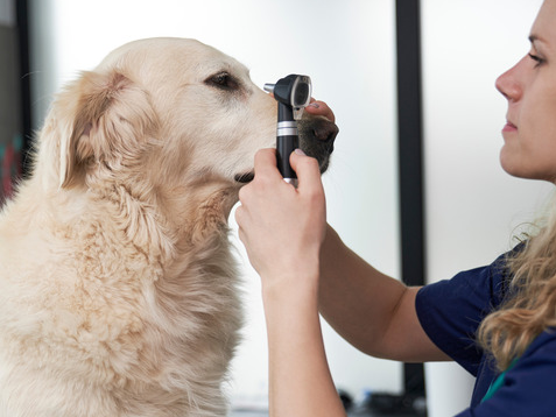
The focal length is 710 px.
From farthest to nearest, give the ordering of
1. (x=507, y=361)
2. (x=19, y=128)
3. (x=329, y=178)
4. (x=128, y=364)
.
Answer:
(x=19, y=128)
(x=329, y=178)
(x=128, y=364)
(x=507, y=361)

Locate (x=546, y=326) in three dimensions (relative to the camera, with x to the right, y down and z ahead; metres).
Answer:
(0.29, 0.13, 0.81)

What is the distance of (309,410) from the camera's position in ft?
2.67

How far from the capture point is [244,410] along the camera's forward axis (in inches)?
119

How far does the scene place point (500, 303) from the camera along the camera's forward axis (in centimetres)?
116

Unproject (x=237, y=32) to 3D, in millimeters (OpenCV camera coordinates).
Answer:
(-176, -759, 3059)

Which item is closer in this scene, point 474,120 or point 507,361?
point 507,361

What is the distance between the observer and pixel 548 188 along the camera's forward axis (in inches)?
106

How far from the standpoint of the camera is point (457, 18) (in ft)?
9.26

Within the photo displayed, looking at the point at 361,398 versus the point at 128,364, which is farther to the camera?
the point at 361,398

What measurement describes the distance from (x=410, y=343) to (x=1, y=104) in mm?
2538

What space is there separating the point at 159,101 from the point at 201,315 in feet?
1.26

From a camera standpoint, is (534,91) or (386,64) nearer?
(534,91)

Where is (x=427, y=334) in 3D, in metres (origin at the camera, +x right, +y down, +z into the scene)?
(0.25, 0.22, 1.24)

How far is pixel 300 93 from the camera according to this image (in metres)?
1.06

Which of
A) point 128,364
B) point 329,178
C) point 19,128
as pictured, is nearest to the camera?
point 128,364

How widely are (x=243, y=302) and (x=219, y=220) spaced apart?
17cm

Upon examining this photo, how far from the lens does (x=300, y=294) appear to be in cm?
85

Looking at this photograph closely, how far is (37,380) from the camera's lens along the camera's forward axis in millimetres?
1022

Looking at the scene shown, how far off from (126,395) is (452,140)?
81.8 inches

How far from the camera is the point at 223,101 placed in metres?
1.28

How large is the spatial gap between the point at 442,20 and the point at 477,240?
87 cm

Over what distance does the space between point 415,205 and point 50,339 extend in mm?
2058
